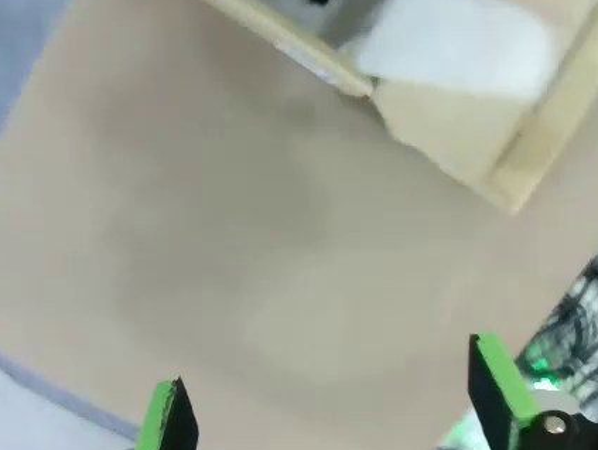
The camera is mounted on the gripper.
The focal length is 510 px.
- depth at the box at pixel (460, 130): 41.1 centimetres.
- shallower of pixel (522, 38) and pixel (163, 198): Pixel (522, 38).
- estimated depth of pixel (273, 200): 46.9 centimetres.
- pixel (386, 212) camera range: 48.8 centimetres.
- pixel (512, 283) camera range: 53.5 centimetres.
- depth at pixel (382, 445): 59.2 centimetres.
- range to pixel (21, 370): 151.9 centimetres.
